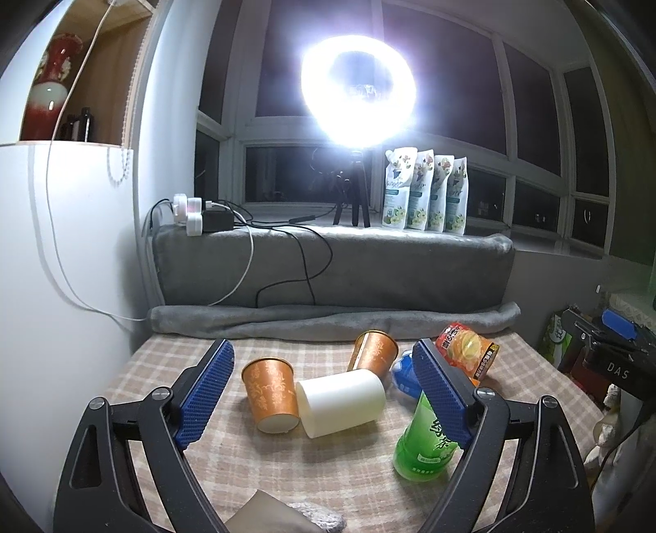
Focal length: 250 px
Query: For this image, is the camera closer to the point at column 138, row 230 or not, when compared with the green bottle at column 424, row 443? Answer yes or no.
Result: No.
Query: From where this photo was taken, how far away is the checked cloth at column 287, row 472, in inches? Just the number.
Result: 8.3
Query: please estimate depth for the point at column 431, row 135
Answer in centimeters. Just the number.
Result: 109.3
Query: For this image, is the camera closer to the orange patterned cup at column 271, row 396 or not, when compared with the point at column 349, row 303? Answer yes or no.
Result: Yes.
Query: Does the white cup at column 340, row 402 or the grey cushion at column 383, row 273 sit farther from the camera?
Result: grey cushion
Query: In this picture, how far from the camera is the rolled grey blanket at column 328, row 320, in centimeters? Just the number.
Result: 46.6
